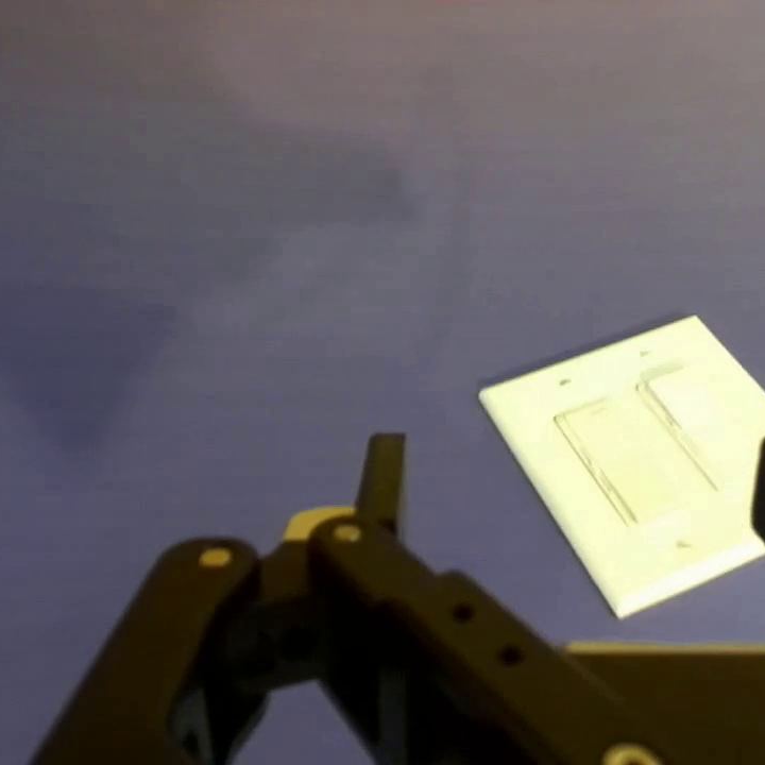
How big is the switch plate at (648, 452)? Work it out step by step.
Real size ~ 12.3 cm
Edge pixels: (598, 348), (738, 568)
Size in pixels = sqrt((738 - 598)**2 + (568 - 348)**2) = 261 px
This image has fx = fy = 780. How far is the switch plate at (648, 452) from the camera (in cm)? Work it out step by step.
Distance = focal length * real size / size in pixels = 780 * 12.3 / 261 = 36.8 cm
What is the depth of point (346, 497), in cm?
34.0
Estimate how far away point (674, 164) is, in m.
0.48
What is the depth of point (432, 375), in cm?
38.2
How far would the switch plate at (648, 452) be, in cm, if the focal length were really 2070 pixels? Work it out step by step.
Distance = focal length * real size / size in pixels = 2070 * 12.3 / 261 = 97.6 cm
